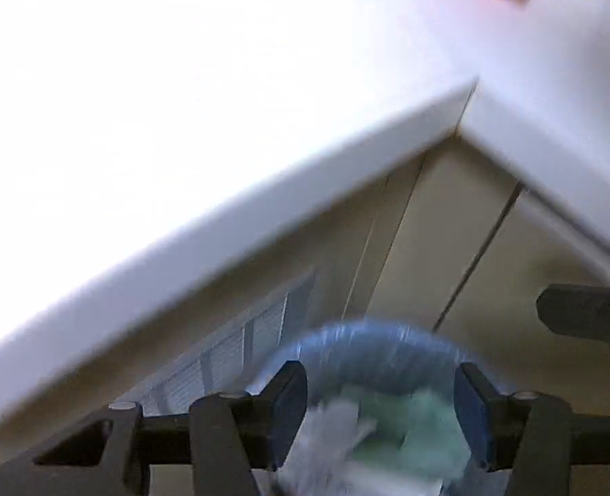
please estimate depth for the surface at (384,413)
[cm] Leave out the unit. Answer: 43.0
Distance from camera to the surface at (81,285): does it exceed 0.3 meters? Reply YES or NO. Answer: NO
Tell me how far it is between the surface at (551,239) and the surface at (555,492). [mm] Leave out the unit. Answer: 278
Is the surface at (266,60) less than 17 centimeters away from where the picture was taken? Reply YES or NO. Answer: NO
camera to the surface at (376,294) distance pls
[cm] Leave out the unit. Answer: 48.3
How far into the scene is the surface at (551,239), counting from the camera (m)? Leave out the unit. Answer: 0.305
